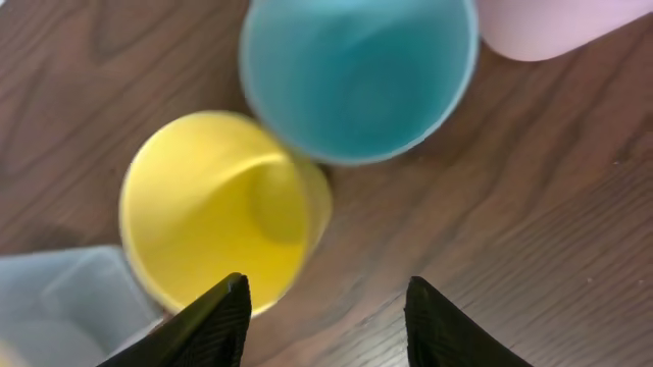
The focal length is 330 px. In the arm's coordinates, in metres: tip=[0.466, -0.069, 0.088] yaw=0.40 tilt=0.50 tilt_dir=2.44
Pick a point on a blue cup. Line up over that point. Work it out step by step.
Blue cup: pixel (356, 70)
Spot straight below the gripper: (365, 246)
Error right in the picture ≈ -0.004 m
Error up in the picture ≈ 0.098 m
Picture right, in the arm's axes = (cos(yaw), sin(yaw)) = (cos(0.40), sin(0.40)) = (0.921, 0.389)
Picture up, in the arm's axes = (-sin(yaw), cos(yaw)) = (-0.389, 0.921)
Move = error right × picture right + error up × picture up = -0.004 × (0.921, 0.389) + 0.098 × (-0.389, 0.921) = (-0.042, 0.089) m
Goal = tip + move = (0.466, -0.069) + (-0.042, 0.089) = (0.424, 0.020) m
Length of the move = √((-0.042)² + 0.089²) = 0.098 m
Lined up before the move (within 0.02 m)? 0.098 ≥ 0.02, so no
